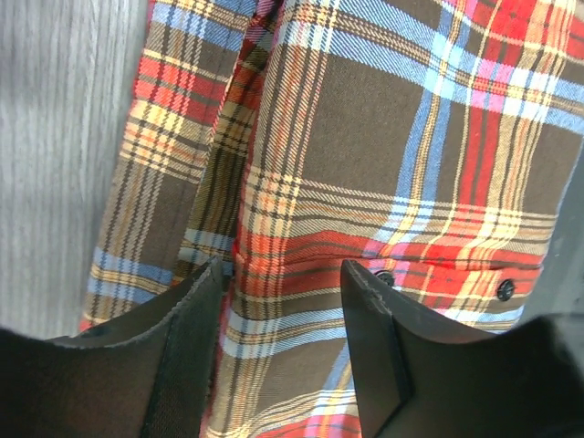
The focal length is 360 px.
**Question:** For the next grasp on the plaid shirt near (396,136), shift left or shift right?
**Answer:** Right

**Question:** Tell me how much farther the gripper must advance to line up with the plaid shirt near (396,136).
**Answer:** Approximately 3.3 cm

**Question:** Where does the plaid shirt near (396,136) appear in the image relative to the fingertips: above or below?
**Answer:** Above

